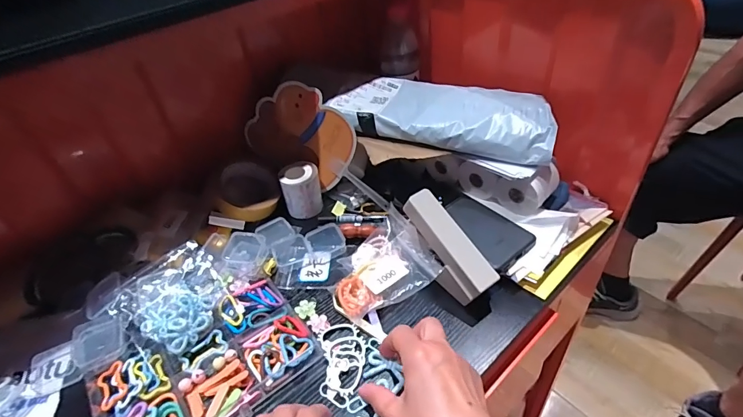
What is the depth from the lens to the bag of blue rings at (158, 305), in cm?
46.7
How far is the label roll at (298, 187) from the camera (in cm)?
58.8
